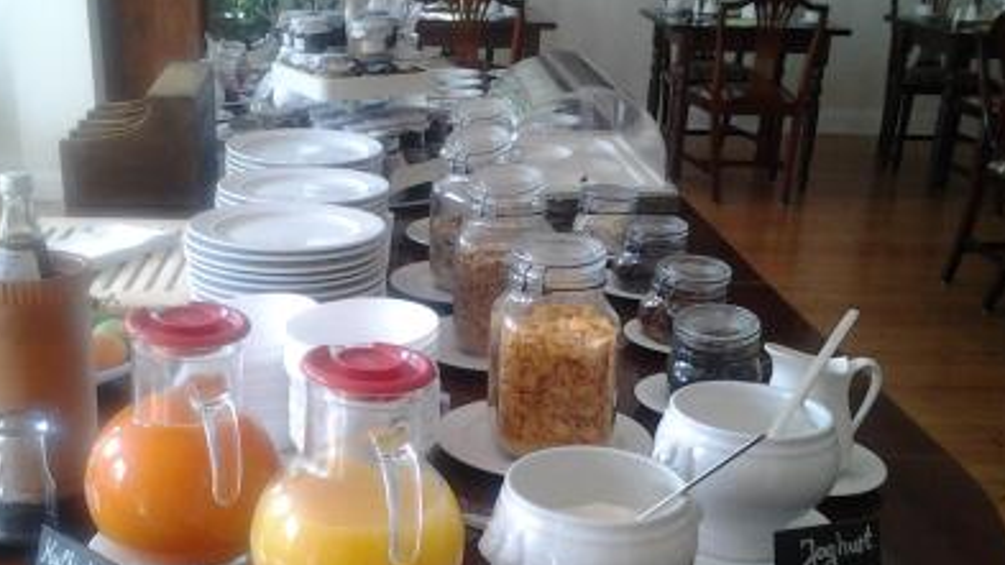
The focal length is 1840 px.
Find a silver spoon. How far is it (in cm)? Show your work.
Position in the image: (781, 415)
Endpoints: (635, 520), (860, 313)
Size in pixels = sqrt((860 - 635)^2 + (520 - 313)^2) = 306 px
Real size: about 24.6 cm
Depth = focal length * real size / size in pixels = 1840 * 24.6 / 306 = 147.9 cm
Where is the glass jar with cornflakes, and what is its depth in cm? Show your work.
Position in the image: (553, 348)
Endpoints: (548, 446), (561, 236)
Size in pixels = sqrt((561 - 548)^2 + (446 - 236)^2) = 210 px
Real size: about 18.8 cm
Depth = focal length * real size / size in pixels = 1840 * 18.8 / 210 = 164.7 cm
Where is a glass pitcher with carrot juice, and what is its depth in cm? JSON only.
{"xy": [182, 443], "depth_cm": 142.0}
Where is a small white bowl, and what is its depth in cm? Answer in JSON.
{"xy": [589, 545], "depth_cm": 131.3}
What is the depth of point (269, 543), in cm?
135.2
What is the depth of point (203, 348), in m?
1.403
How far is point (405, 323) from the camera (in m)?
1.694
